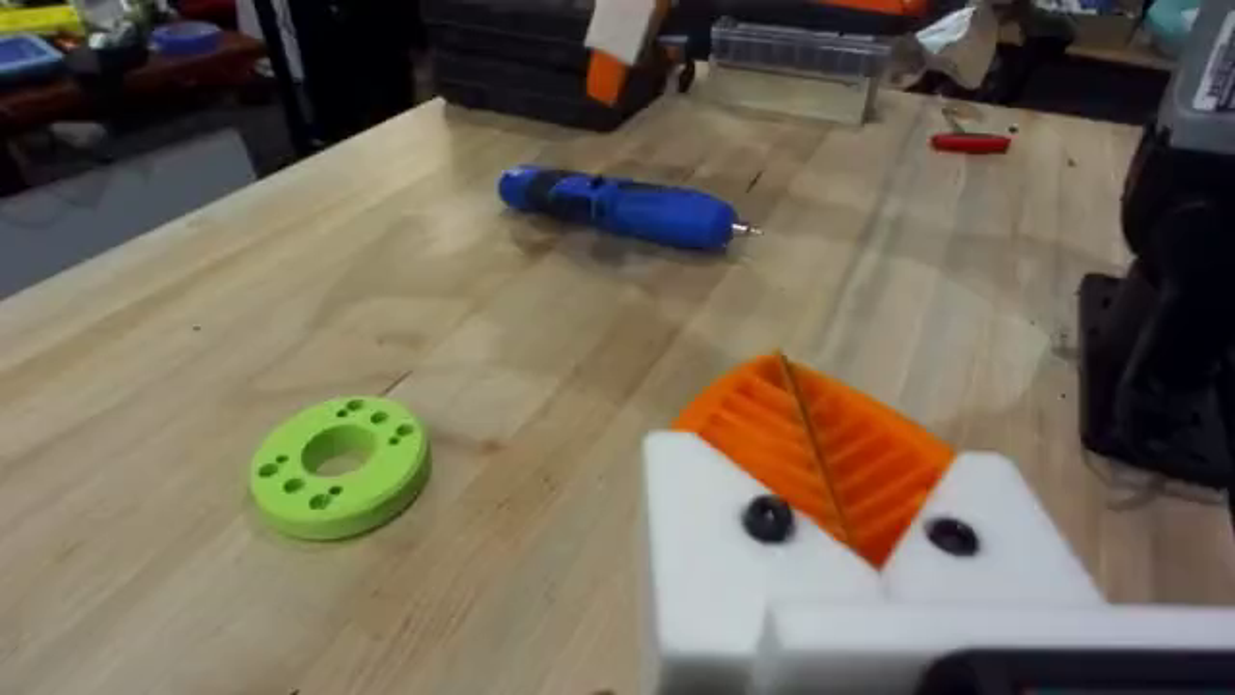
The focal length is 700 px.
[request] is the screwdriver at column 666, row 215 thinner than 8 centimetres across
A) Yes B) No
[reply] A)
[request] What's the distance to the screwdriver at column 666, row 215 from the camera position?
A) 91.3 centimetres B) 54.9 centimetres
[reply] B)
